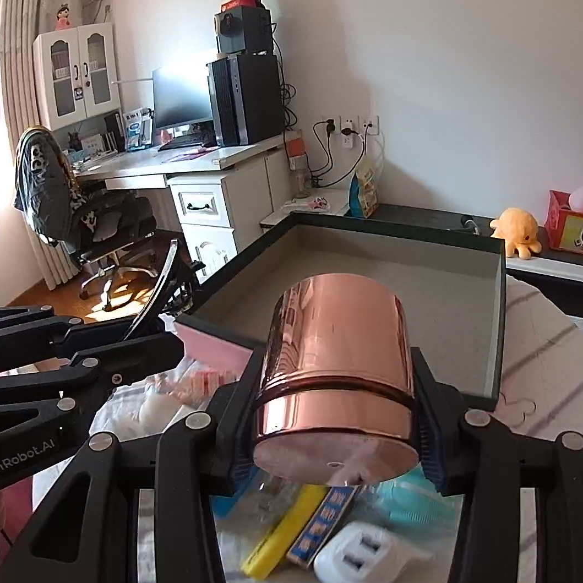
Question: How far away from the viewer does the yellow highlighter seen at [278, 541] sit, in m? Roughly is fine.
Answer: 0.15 m

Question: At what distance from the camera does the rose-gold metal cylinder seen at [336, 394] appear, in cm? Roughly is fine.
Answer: 8 cm

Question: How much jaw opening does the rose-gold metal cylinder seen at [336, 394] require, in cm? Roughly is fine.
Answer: 4 cm

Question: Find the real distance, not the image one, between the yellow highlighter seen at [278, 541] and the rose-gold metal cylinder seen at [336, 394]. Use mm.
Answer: 150 mm

